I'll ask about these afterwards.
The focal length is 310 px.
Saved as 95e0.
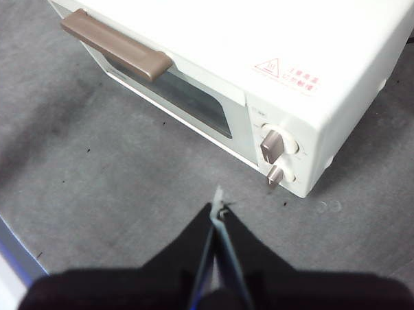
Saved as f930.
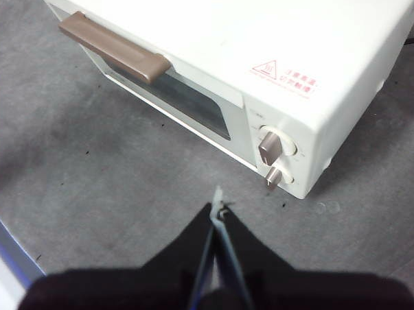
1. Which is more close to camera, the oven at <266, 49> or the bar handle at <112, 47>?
The oven.
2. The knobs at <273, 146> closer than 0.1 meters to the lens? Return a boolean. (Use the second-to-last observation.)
False
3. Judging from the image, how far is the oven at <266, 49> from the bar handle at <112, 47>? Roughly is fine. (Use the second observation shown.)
Approx. 0.14 meters.
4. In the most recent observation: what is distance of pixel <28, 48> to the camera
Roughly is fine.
Approx. 0.61 meters.
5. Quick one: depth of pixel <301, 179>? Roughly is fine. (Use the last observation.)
Approx. 0.30 meters.
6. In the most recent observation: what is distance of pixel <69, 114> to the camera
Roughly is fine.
Approx. 0.52 meters.
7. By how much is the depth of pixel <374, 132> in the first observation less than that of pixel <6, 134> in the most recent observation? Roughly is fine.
0.13 meters.
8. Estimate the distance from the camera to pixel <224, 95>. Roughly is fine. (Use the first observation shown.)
Approx. 0.26 meters.
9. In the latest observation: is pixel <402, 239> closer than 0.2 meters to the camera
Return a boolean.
False
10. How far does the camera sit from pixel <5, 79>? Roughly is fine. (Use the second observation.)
Approx. 0.59 meters.
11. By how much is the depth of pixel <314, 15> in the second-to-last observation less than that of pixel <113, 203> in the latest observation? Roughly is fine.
0.19 meters.
